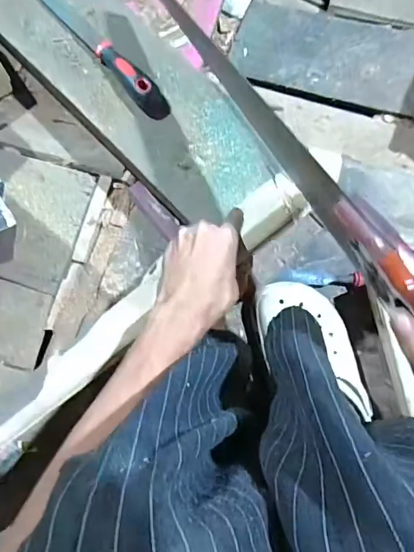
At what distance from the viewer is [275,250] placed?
0.530 meters

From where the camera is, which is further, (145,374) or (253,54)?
(253,54)

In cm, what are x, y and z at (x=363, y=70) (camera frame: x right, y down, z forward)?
(22.7, -29.7, 66.4)

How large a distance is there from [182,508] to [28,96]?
0.670 m

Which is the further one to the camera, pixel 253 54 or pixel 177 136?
pixel 253 54

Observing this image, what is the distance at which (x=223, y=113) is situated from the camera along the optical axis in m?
0.561

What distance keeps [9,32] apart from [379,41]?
51.7 centimetres

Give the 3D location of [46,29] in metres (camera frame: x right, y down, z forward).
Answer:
(-0.209, -0.321, 0.587)

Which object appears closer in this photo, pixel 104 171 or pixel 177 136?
pixel 177 136

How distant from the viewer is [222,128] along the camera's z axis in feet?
1.832

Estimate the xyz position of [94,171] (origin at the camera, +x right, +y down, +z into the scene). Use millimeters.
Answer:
(-163, -152, 654)

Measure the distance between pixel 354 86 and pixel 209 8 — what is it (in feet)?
0.817

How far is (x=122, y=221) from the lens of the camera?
64.7 cm

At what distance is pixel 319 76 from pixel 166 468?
2.060 ft

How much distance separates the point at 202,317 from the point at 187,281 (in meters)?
0.035

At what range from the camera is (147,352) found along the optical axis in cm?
35.9

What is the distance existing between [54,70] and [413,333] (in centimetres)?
53.7

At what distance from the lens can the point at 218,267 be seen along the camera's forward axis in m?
0.405

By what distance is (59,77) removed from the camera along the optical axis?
577 mm

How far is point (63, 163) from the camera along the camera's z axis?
2.163ft

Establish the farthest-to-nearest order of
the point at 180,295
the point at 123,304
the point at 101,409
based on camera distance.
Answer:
1. the point at 123,304
2. the point at 180,295
3. the point at 101,409

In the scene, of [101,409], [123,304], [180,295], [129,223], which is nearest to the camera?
[101,409]

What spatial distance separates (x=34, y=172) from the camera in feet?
2.142
